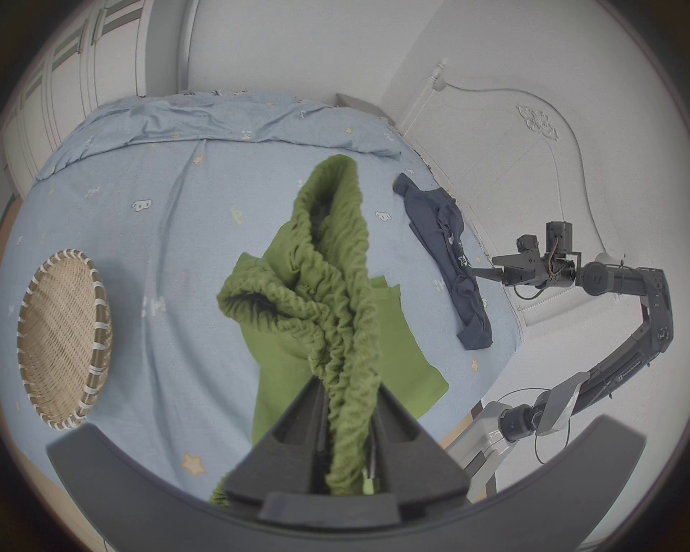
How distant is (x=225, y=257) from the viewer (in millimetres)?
295

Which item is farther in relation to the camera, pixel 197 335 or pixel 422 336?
pixel 422 336

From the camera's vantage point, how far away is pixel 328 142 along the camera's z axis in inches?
22.80

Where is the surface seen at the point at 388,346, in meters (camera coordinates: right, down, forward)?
(0.078, 0.125, 0.320)

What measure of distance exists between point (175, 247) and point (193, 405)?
26.3 centimetres

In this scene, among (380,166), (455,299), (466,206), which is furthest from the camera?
(466,206)

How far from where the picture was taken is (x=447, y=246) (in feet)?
1.862

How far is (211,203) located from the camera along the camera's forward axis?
0.327 m

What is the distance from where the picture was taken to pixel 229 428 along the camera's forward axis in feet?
0.613

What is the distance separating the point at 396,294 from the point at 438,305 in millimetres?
154

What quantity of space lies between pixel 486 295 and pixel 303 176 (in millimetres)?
704

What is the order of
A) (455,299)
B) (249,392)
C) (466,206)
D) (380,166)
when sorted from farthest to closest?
1. (466,206)
2. (380,166)
3. (455,299)
4. (249,392)

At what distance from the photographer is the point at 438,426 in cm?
29.4

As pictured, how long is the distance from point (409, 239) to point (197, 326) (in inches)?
20.86

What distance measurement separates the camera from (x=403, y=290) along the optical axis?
1.366 feet

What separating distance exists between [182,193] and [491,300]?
3.109 ft

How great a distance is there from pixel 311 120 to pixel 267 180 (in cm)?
36.0

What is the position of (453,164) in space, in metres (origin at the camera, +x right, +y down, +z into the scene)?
(0.562, -0.583, 0.789)

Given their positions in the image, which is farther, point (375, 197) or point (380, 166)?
point (380, 166)

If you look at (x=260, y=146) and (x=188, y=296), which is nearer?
(x=188, y=296)

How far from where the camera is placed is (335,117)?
0.607 metres

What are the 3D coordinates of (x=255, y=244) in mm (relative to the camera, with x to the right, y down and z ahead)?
(-169, -61, 328)

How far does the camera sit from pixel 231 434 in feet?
0.604
